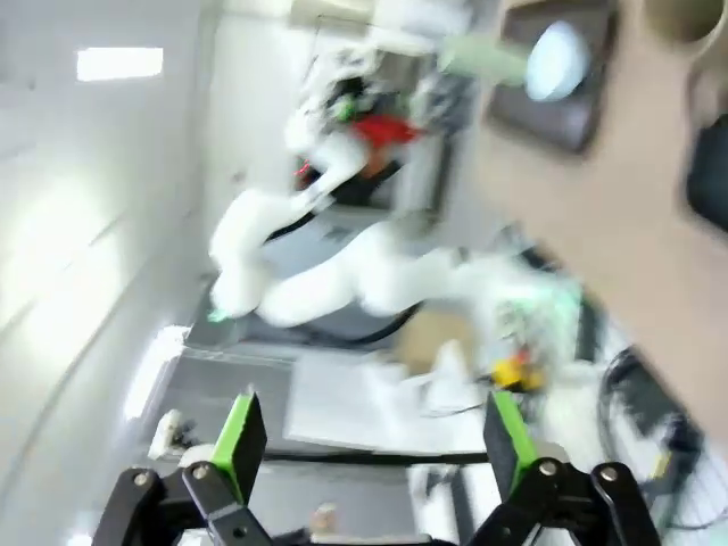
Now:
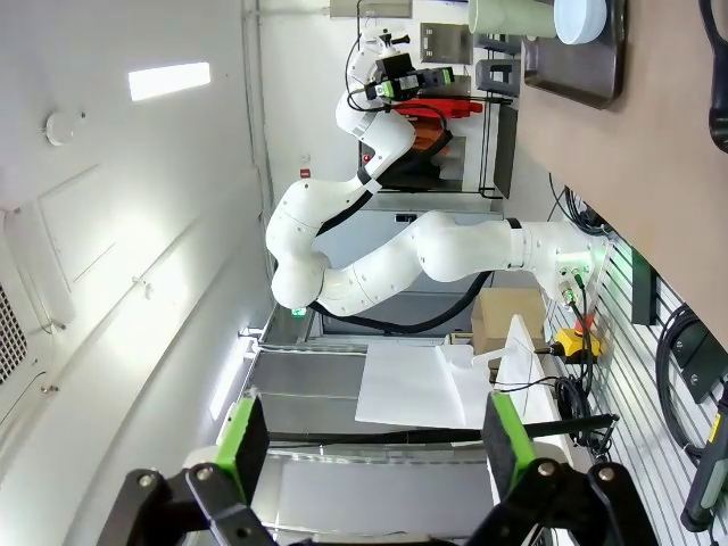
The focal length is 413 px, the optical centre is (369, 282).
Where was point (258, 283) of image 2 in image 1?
[183, 284]
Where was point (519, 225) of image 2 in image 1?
[465, 257]
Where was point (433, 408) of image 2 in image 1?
[366, 431]
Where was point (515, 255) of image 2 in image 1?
[458, 284]
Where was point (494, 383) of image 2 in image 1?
[424, 407]
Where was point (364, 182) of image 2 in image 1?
[314, 197]
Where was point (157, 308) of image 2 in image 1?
[82, 303]
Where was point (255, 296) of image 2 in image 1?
[178, 296]
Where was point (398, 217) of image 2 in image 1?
[334, 230]
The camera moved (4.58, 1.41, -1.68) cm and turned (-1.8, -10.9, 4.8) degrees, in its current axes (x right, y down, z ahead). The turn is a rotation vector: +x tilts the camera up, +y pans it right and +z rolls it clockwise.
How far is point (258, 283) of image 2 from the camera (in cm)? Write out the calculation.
Match in image 1: (183, 284)
Lens distortion: too large to triangulate
Depth by eye: about 414.3 cm
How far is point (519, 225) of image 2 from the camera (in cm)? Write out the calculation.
Match in image 1: (465, 257)
Lens distortion: too large to triangulate
Depth by eye: about 83.8 cm
